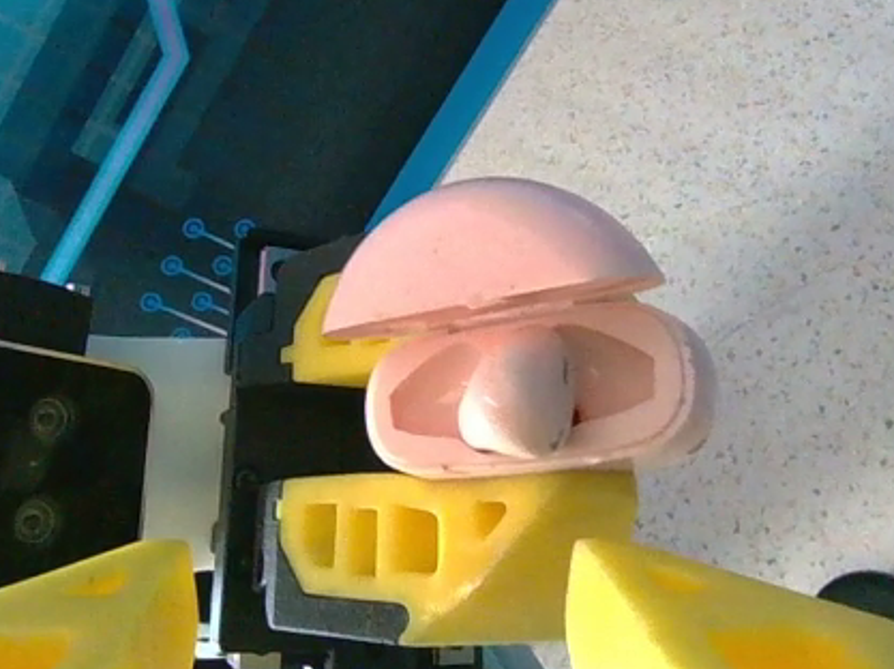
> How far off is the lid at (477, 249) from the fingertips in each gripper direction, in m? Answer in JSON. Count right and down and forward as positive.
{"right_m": 0.01, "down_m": -0.03, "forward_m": 0.03}
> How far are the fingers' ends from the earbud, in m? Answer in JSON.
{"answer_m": 0.03}
